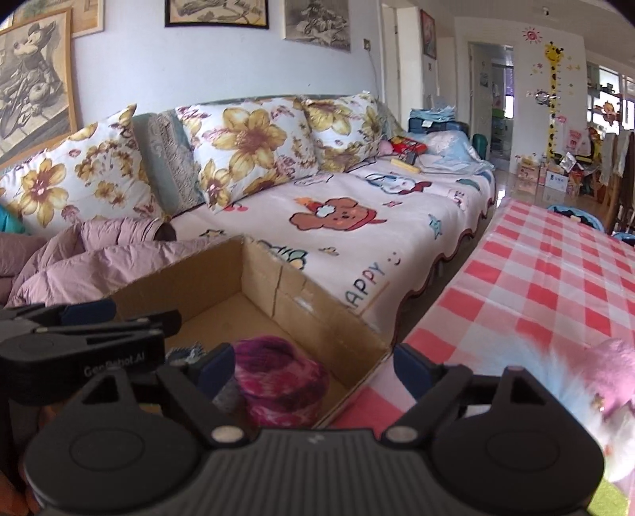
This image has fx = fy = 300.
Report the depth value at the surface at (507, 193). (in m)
roughly 2.518 metres

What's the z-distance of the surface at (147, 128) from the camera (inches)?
roughly 30.1 inches

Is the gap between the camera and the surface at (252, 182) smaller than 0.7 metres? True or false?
false

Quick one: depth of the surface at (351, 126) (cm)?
roughly 120.0 centimetres

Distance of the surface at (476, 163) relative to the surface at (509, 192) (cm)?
roughly 164.9 centimetres

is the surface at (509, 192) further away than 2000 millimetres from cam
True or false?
true

